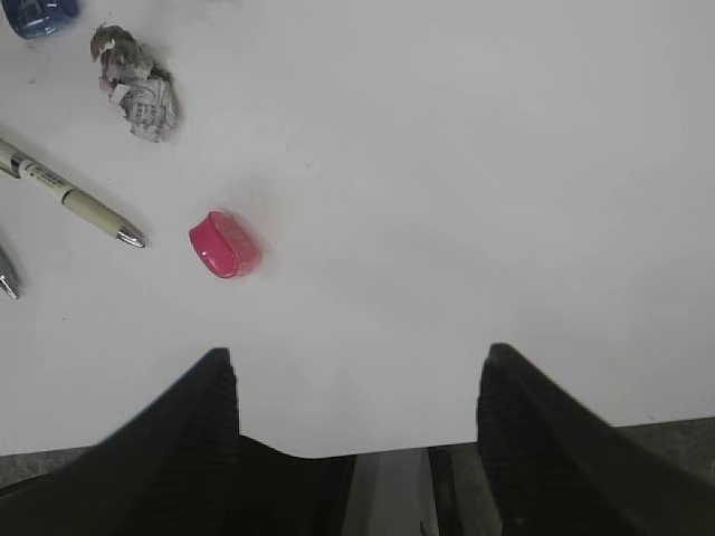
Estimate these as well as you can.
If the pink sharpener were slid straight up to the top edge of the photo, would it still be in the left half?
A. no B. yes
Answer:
B
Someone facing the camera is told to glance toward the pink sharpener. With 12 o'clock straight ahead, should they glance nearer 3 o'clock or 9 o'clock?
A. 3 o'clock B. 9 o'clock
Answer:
A
